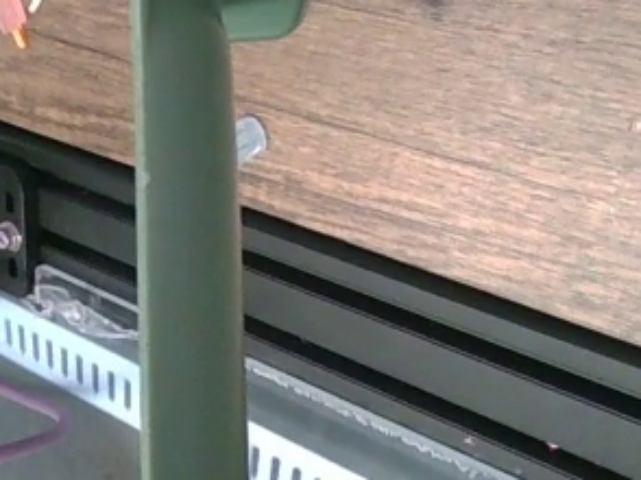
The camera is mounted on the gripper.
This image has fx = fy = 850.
Find the depth of the spot at pixel (219, 182). Give it in centimetres. Digits only.
Answer: 7.8
i need the depth for the spot at pixel (594, 169)
Give it in centimetres. Digits only.
Answer: 27.0
Distance of the spot at pixel (219, 182) relative to the spot at pixel (59, 302) in centimetres? Digits only.
Answer: 35.4
is the spot at pixel (587, 132) closer than 18 cm to the camera
Answer: no
How much depth separates the spot at pixel (168, 212) from the spot at pixel (53, 94) in centimetres? Digits only.
Answer: 30.2
How much distance separates the camera from the spot at pixel (594, 361) in centimetres? Digits only.
Answer: 28.5
Please report the distance between the lens and the spot at pixel (59, 302). Give it in centimetres. Digits only.
Answer: 40.9
